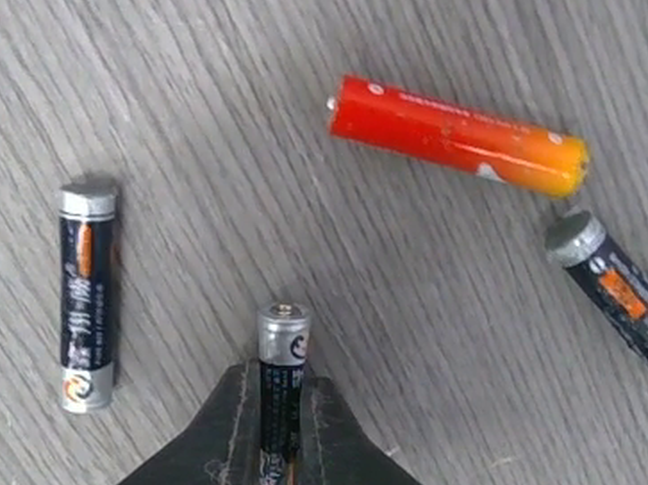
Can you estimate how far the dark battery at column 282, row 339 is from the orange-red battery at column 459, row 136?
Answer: My estimate is 0.048 m.
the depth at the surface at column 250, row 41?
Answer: Around 0.134 m.
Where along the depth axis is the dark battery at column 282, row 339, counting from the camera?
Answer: About 0.141 m from the camera.
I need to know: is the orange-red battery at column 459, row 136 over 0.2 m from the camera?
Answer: no
